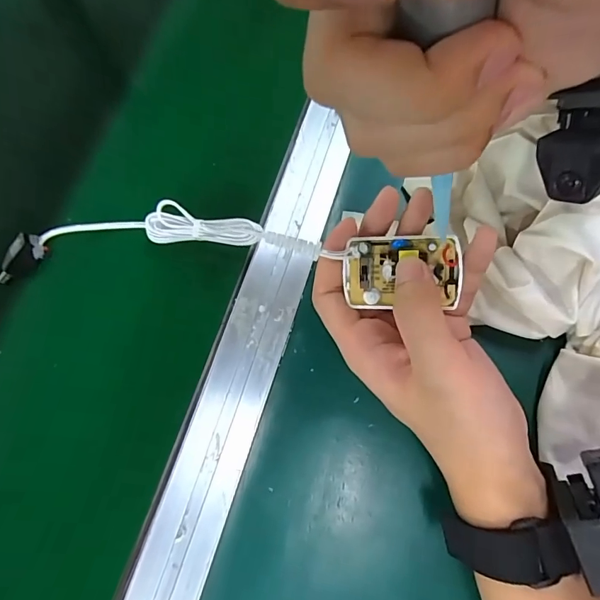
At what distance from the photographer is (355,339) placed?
0.710ft

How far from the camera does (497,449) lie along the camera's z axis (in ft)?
0.620

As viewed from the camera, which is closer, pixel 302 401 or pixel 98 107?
pixel 302 401

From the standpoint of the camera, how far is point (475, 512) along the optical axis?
0.645 ft

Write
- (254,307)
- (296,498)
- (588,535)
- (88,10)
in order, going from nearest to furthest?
(588,535) < (296,498) < (254,307) < (88,10)

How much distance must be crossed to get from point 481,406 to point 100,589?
80.5cm

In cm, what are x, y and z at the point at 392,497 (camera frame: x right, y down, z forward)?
(5.5, 11.7, 25.4)

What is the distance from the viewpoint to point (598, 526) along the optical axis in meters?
0.173

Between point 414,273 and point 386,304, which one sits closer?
point 414,273

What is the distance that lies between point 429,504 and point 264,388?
0.393 ft

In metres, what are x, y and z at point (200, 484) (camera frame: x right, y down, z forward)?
(-0.061, 0.112, 0.261)

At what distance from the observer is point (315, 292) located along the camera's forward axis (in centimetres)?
23.7

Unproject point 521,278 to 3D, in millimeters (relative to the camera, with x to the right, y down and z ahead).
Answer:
(125, -12, 239)

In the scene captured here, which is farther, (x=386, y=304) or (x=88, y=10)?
(x=88, y=10)

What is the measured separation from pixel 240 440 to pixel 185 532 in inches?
2.35

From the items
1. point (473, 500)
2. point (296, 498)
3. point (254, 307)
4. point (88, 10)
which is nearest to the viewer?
point (473, 500)

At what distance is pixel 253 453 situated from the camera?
0.846 feet

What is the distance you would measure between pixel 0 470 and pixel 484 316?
64.1 centimetres

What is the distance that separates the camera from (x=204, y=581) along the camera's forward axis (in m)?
0.240

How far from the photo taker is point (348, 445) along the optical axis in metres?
0.262

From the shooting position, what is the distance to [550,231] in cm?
23.7

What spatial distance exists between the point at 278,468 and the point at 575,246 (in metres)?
0.209
